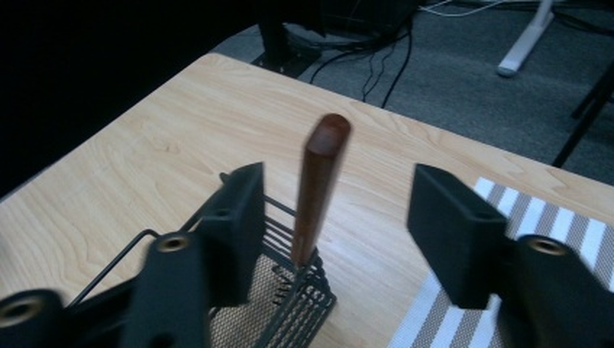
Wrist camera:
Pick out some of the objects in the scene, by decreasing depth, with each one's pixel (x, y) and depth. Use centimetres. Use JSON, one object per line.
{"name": "white metal table leg", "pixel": [516, 57], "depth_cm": 126.9}
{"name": "gray striped placemat", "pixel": [430, 321], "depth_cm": 25.2}
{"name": "brown wooden handle", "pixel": [325, 148], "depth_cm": 8.7}

